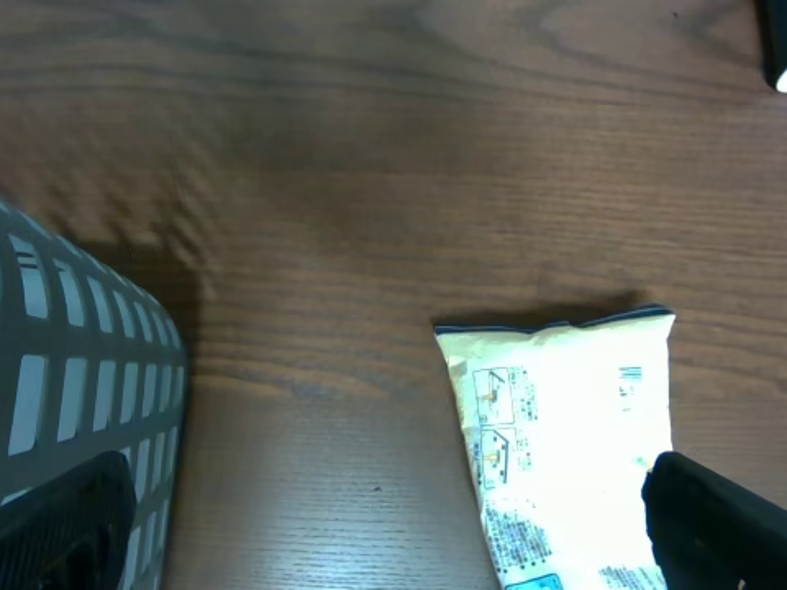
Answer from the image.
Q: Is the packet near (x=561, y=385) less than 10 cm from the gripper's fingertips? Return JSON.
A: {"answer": false}
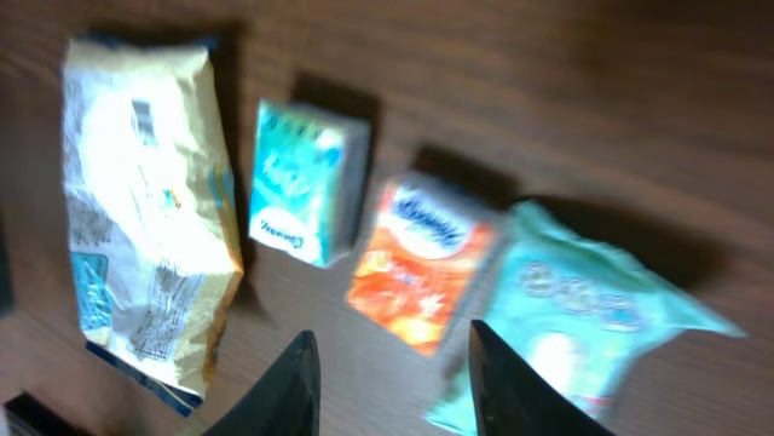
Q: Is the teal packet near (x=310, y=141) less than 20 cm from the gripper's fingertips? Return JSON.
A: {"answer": true}
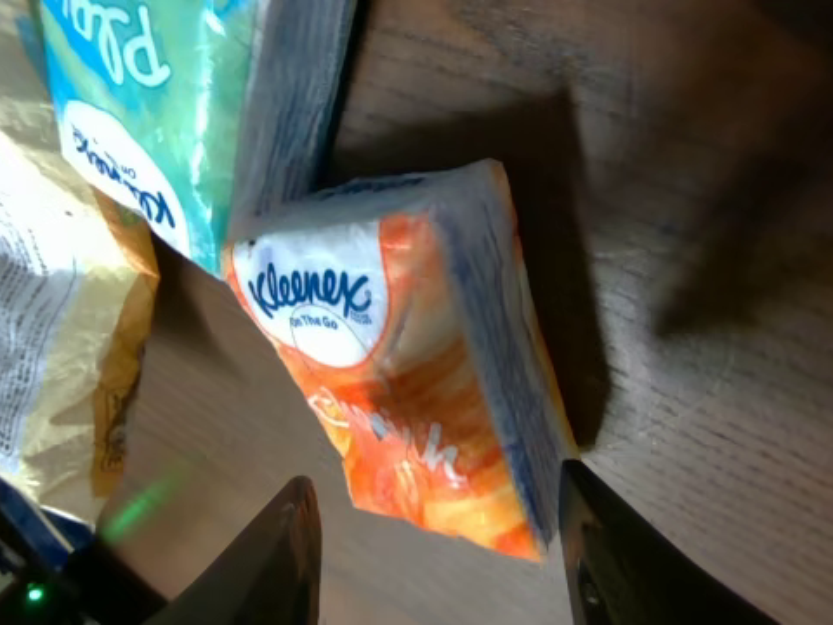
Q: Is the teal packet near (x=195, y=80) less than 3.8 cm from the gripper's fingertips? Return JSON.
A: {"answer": false}
